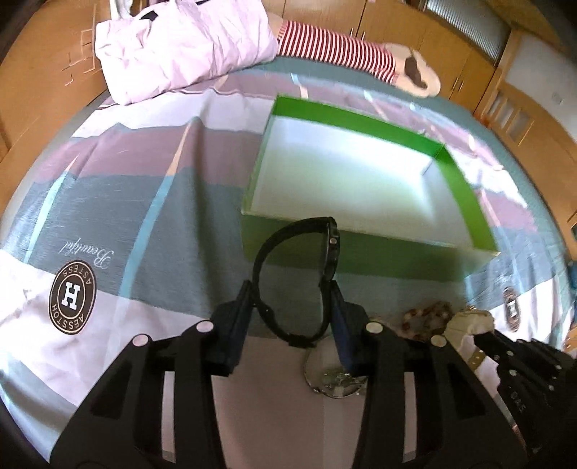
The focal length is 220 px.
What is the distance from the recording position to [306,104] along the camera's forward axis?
26.0cm

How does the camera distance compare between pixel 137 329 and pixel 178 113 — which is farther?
pixel 178 113

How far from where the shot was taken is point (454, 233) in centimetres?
24.7

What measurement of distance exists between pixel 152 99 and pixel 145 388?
20.21 inches

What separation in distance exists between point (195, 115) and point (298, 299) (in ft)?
1.034

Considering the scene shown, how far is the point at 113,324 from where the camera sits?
0.138m

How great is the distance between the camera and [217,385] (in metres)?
0.134

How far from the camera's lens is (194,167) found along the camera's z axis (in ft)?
0.787

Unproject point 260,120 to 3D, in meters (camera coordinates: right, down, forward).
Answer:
(-0.047, -0.184, 0.340)

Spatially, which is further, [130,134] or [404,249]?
[130,134]

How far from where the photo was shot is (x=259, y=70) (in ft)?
1.675

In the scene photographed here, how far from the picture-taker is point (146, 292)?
163mm

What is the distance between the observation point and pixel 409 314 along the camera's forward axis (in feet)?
0.622

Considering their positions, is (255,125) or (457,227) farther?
(255,125)

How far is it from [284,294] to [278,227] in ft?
0.226

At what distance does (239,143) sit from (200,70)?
0.980 ft

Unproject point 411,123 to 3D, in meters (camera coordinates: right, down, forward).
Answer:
(0.323, -0.279, 0.470)

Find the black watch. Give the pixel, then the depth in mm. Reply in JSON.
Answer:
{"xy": [299, 274], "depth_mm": 200}
